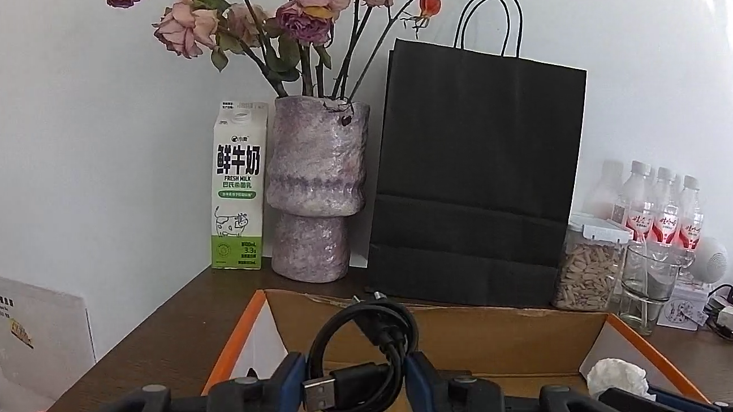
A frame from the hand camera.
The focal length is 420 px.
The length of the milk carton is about 9.2 in.
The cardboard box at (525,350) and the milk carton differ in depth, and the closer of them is the cardboard box.
